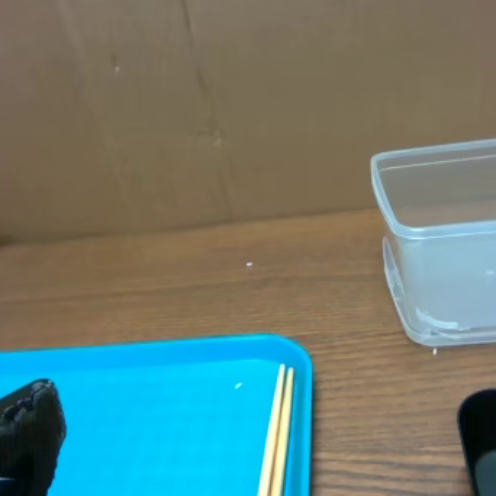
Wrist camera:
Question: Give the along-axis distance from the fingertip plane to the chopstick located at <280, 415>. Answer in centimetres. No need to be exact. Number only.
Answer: 17

